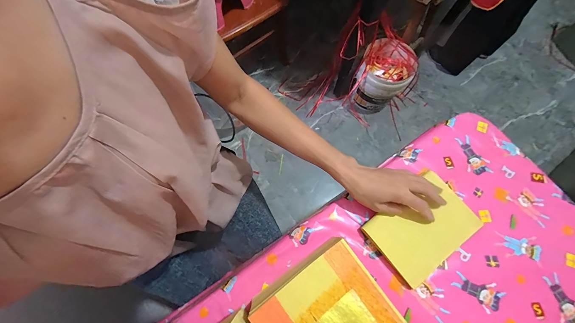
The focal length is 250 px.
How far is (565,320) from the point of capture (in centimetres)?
38.0

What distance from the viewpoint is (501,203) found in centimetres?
43.3

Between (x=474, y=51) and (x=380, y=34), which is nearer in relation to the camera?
(x=380, y=34)

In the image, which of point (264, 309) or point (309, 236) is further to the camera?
point (309, 236)

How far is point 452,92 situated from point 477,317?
128.1 cm

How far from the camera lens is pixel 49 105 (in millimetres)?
151

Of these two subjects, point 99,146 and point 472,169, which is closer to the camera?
point 99,146

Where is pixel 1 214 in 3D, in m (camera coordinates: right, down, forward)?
(-0.185, 0.034, 0.160)

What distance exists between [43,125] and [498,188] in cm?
60.6

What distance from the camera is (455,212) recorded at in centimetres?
39.4

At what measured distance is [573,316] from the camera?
38.1cm

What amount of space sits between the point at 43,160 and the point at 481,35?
1.73m

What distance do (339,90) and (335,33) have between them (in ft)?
1.28

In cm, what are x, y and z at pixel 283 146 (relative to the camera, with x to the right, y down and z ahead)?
(-0.6, -2.5, 40.9)

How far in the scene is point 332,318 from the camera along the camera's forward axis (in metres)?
0.32

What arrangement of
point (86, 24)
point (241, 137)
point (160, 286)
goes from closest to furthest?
point (86, 24) → point (160, 286) → point (241, 137)

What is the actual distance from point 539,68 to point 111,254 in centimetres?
201.3

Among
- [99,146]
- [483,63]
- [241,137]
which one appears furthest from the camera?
[483,63]

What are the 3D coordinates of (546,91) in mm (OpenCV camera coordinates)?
(1375, -371, 1311)

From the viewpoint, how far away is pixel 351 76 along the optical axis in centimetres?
121.7

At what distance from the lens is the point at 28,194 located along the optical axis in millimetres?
164

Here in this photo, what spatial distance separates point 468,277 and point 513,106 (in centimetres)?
132.4

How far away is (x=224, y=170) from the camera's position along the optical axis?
0.49 metres
